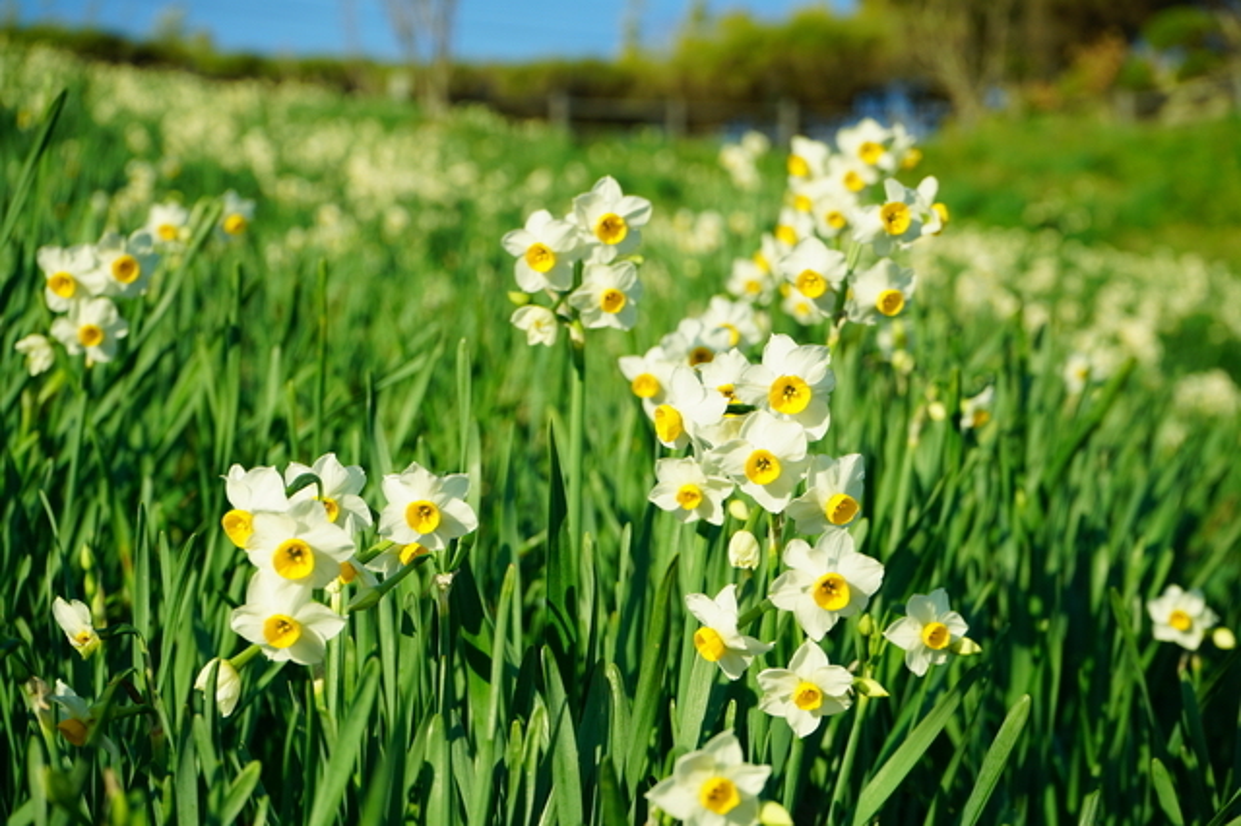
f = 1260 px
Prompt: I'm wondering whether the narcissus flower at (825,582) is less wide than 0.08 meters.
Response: Yes.

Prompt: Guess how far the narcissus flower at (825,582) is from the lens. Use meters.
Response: Approx. 0.424 meters.

